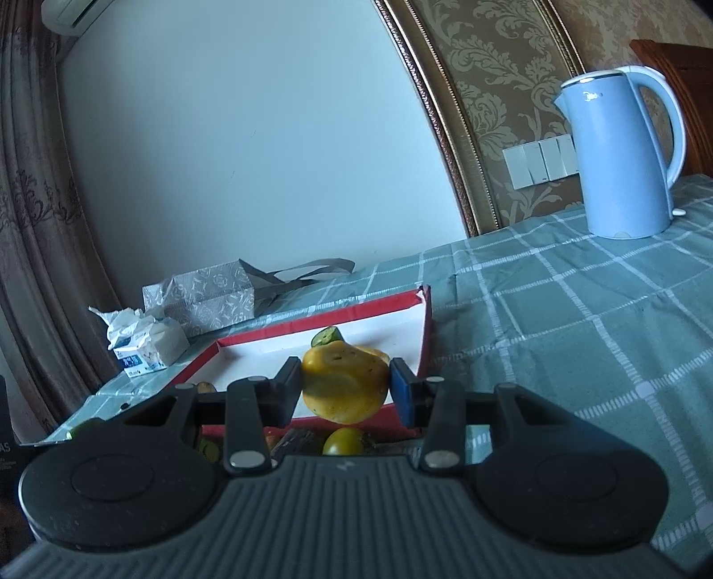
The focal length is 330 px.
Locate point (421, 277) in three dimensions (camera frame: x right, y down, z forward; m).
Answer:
(0.120, -0.010, 0.507)

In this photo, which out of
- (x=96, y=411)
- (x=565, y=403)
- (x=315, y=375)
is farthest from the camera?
(x=96, y=411)

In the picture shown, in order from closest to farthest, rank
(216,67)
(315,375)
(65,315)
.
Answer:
(315,375) < (216,67) < (65,315)

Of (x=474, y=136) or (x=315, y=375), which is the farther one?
(x=474, y=136)

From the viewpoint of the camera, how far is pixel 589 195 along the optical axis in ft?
1.223

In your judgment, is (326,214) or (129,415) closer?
(129,415)

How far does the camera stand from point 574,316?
24.8 centimetres

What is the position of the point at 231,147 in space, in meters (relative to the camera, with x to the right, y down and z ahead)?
(-0.306, -0.370, 0.810)

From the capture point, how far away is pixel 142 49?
0.754 m

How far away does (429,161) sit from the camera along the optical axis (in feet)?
2.315

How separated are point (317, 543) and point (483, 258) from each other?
48.8cm

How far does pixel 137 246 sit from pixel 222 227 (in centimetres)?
39.7

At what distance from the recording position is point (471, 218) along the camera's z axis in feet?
2.130

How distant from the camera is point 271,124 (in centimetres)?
76.5

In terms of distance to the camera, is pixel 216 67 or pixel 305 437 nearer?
pixel 305 437

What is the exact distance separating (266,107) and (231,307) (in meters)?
0.518

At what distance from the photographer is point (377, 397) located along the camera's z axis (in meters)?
0.126

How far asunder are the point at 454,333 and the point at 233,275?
42.9cm

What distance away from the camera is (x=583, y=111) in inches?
12.49

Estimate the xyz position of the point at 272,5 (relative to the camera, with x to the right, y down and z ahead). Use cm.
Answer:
(-19.4, -74.5, 63.9)

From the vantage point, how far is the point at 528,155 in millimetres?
579

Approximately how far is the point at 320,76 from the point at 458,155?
0.385 meters

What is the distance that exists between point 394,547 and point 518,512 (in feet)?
0.069
